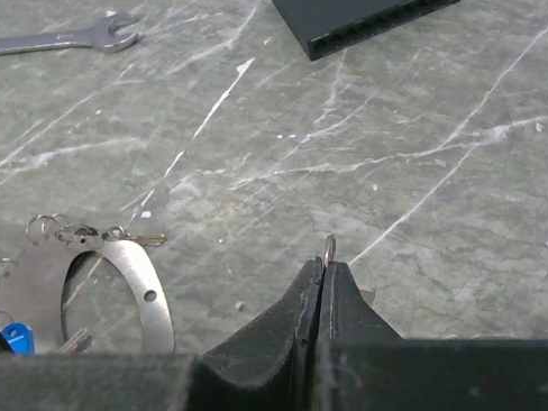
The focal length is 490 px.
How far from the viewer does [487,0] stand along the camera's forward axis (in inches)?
17.36

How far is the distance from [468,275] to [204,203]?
20.5 centimetres

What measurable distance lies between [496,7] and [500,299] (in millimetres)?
289

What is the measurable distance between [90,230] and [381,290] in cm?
22.8

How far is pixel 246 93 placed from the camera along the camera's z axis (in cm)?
44.1

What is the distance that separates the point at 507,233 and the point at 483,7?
0.239m

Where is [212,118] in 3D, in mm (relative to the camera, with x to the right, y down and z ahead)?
(-51, -75, 434)

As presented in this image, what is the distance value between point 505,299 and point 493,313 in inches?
0.53

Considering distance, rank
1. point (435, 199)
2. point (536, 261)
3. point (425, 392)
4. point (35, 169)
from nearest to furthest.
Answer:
point (425, 392)
point (536, 261)
point (435, 199)
point (35, 169)

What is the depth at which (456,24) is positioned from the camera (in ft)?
1.422

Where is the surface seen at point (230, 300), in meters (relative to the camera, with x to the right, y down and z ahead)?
(-0.029, 0.066, 0.344)

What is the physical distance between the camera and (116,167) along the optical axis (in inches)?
16.84

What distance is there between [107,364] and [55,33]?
0.571 metres

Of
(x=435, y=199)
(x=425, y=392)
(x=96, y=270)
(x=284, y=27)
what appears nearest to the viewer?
(x=425, y=392)

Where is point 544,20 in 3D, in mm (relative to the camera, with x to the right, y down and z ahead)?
(246, -169, 414)

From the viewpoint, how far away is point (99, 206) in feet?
1.348

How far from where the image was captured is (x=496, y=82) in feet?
1.279

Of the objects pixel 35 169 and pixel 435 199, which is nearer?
pixel 435 199

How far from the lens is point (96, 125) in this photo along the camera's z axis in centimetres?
45.9

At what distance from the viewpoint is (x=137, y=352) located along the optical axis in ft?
1.120

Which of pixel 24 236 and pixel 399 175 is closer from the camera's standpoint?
pixel 399 175

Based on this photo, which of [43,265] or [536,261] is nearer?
[536,261]

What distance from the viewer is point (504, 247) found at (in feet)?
1.044
